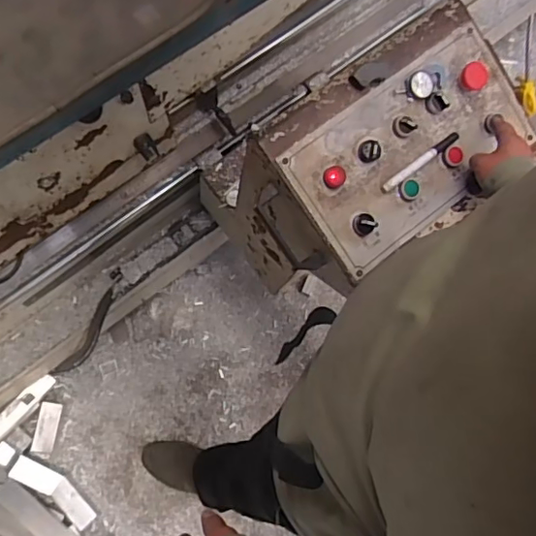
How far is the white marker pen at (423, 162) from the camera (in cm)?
75.7
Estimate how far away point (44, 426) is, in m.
1.308
